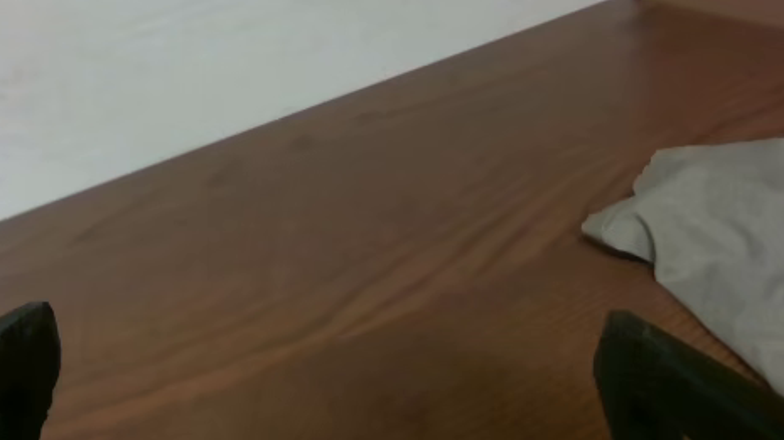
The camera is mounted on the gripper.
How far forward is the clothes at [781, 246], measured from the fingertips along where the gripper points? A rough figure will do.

15 cm ahead.

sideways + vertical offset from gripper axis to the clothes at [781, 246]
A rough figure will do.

In gripper coordinates, pointing the fingers straight at the clothes at [781, 246] calls for a shift of 22 cm to the right and 8 cm down.

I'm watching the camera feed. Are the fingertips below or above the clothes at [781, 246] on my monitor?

The fingertips appear below the clothes at [781, 246] in the photo.

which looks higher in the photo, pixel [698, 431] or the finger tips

The finger tips are higher in the photo.

